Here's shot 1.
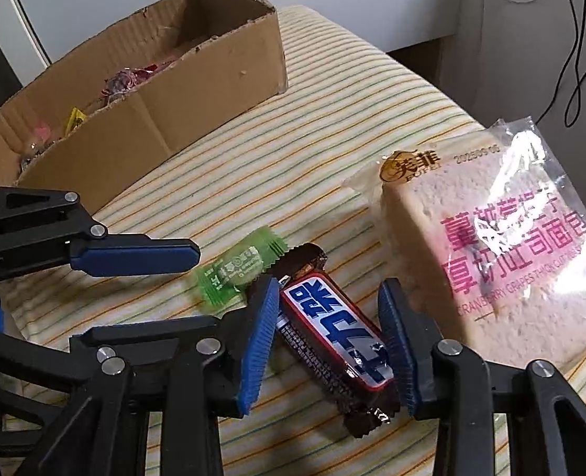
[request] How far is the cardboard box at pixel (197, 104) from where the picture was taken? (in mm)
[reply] 183 millimetres
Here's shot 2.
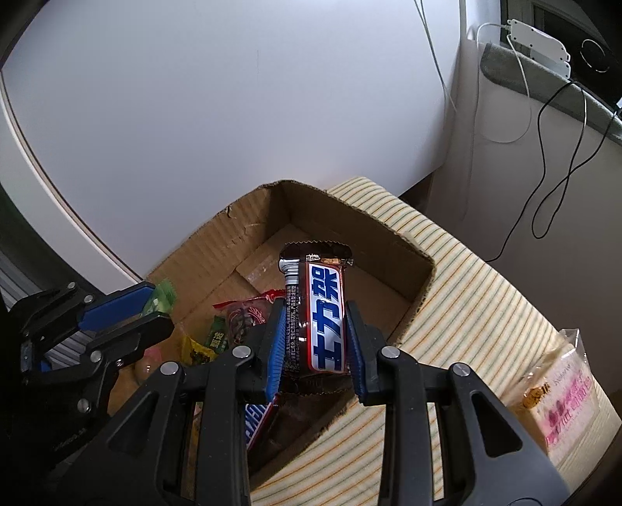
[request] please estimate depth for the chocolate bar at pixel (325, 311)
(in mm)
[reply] 108 millimetres
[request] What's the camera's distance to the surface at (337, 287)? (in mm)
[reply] 116 millimetres
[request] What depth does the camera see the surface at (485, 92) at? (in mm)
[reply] 299 millimetres
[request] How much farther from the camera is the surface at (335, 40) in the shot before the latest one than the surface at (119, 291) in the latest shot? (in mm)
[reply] 138 millimetres
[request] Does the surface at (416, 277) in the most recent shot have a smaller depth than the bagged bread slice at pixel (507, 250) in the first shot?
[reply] no
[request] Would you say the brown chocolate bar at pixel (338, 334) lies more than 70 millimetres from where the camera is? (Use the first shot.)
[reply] yes
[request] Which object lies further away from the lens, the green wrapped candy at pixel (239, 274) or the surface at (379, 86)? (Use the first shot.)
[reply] the surface at (379, 86)
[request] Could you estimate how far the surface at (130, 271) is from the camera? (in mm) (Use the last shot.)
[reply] 200 millimetres
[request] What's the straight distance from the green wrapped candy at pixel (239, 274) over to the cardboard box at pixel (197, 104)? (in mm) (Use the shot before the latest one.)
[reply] 110 millimetres
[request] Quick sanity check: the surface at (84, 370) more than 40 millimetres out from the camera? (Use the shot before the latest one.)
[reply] yes
